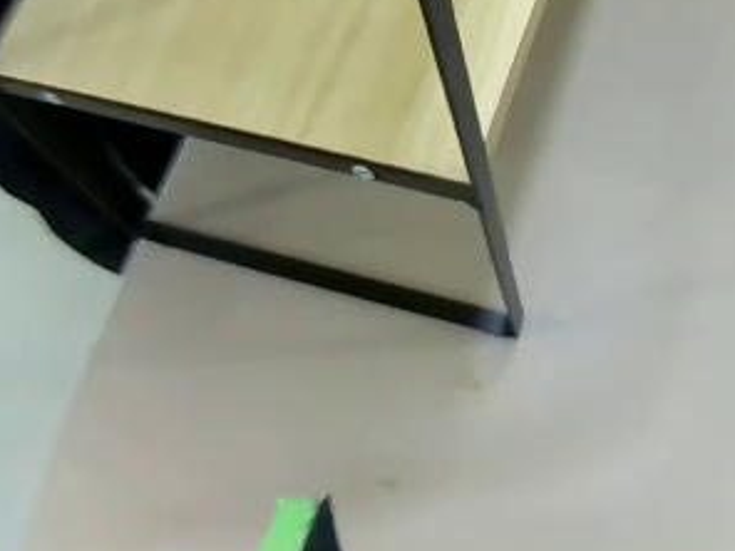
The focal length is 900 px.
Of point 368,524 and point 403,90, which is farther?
point 368,524

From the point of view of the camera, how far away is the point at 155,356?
0.45 m

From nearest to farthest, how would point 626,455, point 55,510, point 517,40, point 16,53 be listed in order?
1. point 517,40
2. point 16,53
3. point 626,455
4. point 55,510

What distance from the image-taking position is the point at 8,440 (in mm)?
1386

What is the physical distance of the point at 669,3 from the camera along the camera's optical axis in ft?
1.48

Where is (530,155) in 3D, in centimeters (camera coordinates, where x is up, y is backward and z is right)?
(6.0, -43.9, 8.0)

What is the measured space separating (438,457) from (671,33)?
0.825 feet

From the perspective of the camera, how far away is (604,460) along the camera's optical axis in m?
0.38

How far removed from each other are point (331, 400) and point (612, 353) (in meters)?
0.13

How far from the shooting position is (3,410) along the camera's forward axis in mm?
1405

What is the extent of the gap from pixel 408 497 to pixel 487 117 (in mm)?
195

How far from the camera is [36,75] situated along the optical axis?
31.5cm

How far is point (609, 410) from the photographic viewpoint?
0.39 m

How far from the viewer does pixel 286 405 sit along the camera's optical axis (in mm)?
422

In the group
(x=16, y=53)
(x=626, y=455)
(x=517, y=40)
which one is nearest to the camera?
(x=517, y=40)

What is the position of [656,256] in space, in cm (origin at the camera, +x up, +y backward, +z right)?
(0.8, -40.8, 13.6)

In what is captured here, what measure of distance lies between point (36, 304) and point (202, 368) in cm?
112.3

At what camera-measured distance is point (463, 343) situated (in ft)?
1.36

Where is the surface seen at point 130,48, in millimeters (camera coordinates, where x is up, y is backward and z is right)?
(80, -309, -87)

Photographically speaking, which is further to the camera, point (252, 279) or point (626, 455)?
point (252, 279)

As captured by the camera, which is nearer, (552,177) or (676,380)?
(676,380)

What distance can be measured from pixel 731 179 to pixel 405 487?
8.47 inches

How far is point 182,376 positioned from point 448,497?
0.14 meters
